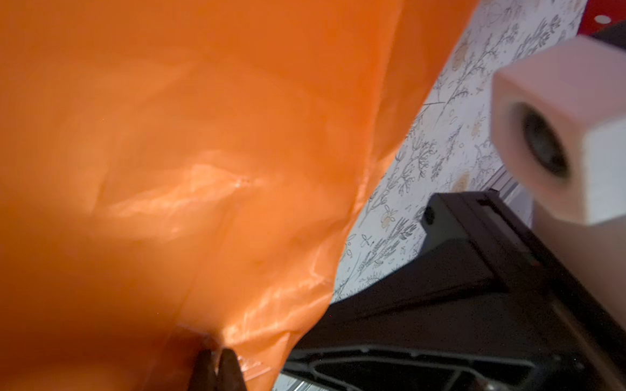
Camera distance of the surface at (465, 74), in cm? I'd estimate 31 cm.
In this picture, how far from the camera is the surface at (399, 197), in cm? The surface at (399, 197) sits about 32 cm away.
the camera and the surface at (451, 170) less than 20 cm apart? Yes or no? No
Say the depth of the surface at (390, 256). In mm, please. Looks like 361 mm.
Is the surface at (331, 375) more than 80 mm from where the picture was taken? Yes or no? Yes
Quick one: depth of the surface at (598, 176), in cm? About 9 cm.
